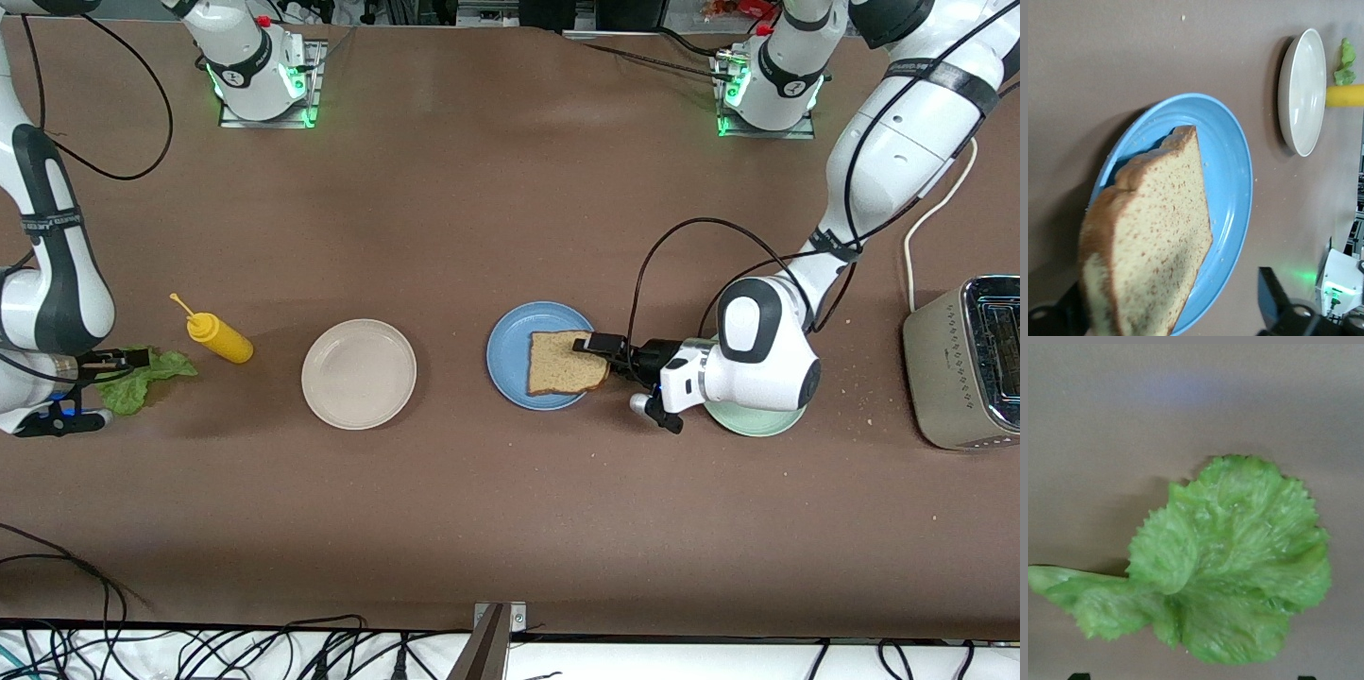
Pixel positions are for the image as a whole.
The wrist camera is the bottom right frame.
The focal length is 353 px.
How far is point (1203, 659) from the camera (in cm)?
21.1
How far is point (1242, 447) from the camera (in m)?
0.170
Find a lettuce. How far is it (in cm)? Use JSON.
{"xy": [1227, 564], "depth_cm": 19.0}
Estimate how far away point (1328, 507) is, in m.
0.189
